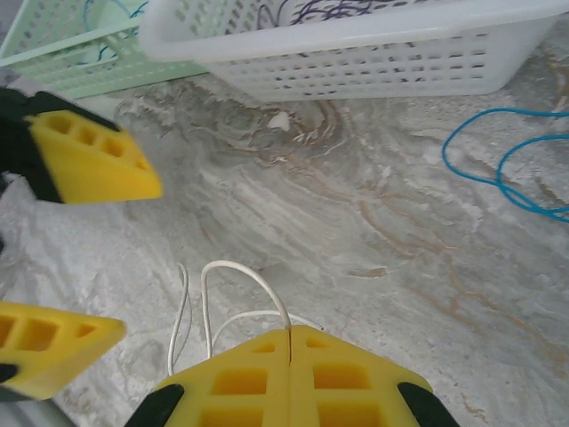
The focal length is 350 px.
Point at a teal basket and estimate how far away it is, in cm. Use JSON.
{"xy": [77, 46], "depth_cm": 32.4}
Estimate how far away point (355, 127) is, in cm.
26.3
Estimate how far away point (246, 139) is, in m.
0.304
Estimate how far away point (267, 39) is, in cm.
18.0
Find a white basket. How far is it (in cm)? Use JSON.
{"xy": [413, 48], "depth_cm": 18.2}
